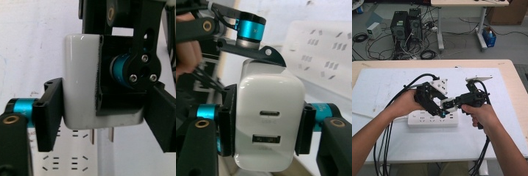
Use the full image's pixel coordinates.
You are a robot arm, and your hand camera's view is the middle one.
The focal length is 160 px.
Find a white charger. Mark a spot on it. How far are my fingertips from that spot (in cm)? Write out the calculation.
Where the fingertips would meet: pixel (255, 97), depth ≈ 11.2 cm
White charger: pixel (269, 124), depth ≈ 7.8 cm
Forward = object depth − fingertip depth = 7.8 − 11.2 = -3.4 cm
Right of the fingertips ≈ 0.4 cm
Down from the fingertips ≈ 1.2 cm
Straight-line distance = √(forward² + right² + down²) = √((-3.4)² + 0.4² + 1.2²) = 3.6 cm
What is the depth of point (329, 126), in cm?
6.9
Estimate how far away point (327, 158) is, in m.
0.071
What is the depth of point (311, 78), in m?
0.226
